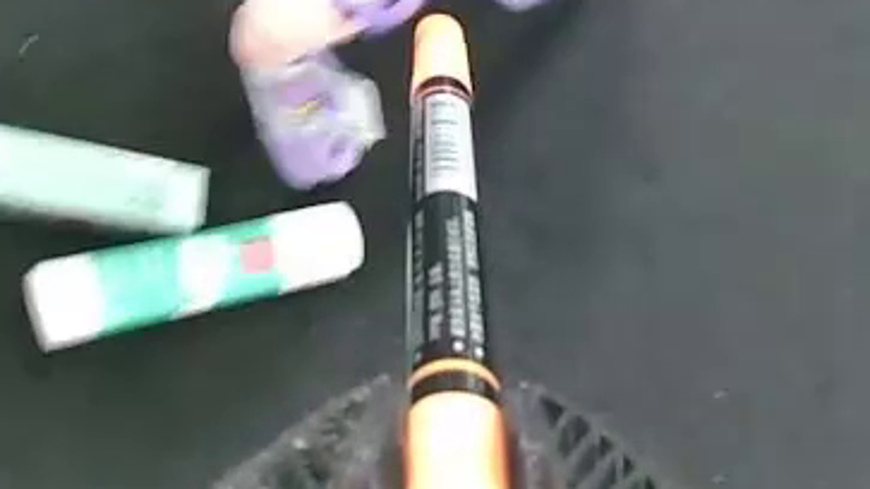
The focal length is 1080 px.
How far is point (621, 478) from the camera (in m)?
0.11
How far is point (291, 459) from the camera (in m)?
0.11
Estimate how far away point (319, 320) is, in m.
0.31
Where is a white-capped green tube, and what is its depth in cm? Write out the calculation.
Position in the image: (149, 284)
Endpoints: (30, 310), (361, 230)
Span in pixels = √((361 - 30)² + (310 - 230)²) = 341 px
Physical span ≈ 8.9 cm
Distance from the camera = focal length × physical span / span in pixels = 1080 × 8.9 / 341 = 28.2 cm
